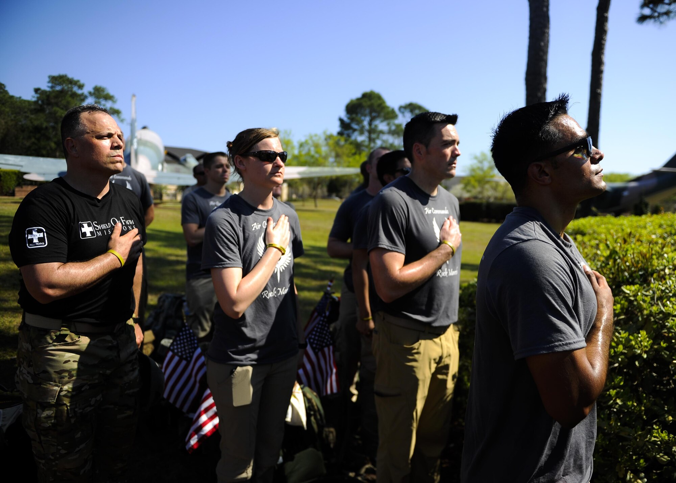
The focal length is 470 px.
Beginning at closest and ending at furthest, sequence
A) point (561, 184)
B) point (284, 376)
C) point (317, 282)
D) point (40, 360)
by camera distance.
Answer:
point (561, 184) → point (40, 360) → point (284, 376) → point (317, 282)

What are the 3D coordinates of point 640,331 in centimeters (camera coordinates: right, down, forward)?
(169, 50, 262)

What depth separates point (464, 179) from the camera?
6769 cm

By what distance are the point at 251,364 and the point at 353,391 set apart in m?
2.31

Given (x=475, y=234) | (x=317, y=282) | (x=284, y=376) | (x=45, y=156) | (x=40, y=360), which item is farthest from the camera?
(x=475, y=234)

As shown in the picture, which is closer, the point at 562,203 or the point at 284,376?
the point at 562,203

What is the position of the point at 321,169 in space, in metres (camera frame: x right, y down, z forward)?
(-1.09, -4.73, 30.75)

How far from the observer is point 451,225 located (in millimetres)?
3041

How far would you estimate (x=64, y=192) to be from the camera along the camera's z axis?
2.57 m

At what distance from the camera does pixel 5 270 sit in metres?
3.95

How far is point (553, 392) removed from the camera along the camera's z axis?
4.85 feet

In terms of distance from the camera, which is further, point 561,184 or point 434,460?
point 434,460

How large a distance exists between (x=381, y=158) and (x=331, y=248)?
3.31ft

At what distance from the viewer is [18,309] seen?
13.1 ft

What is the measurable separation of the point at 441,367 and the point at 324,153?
61299 mm

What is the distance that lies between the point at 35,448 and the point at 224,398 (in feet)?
3.32

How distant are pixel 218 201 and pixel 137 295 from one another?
2.40 metres

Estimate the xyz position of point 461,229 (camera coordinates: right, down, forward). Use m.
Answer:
(7.11, -0.70, 27.06)

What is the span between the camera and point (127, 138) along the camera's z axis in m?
36.8

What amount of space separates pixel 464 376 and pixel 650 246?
5.89 ft

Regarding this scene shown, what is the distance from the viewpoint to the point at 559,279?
4.84ft

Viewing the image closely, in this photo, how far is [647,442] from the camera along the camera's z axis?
8.22 ft
